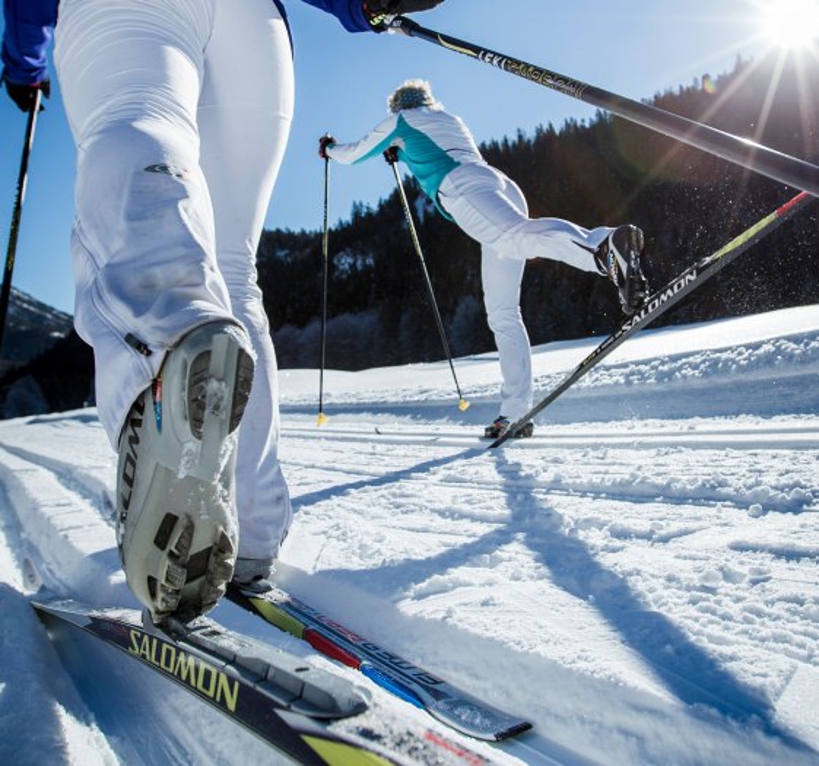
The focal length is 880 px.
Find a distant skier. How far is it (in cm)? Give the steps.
Location: (494, 226)
Edges: (389, 98), (628, 314)
Span in pixels = √((628 − 389)² + (314 − 98)²) = 322 px
Real span ≈ 133.6 cm
Depth = focal length × real span / span in pixels = 880 × 133.6 / 322 = 365.1 cm
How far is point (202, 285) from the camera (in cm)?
144.3
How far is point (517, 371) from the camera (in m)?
3.710
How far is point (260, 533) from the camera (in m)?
1.950
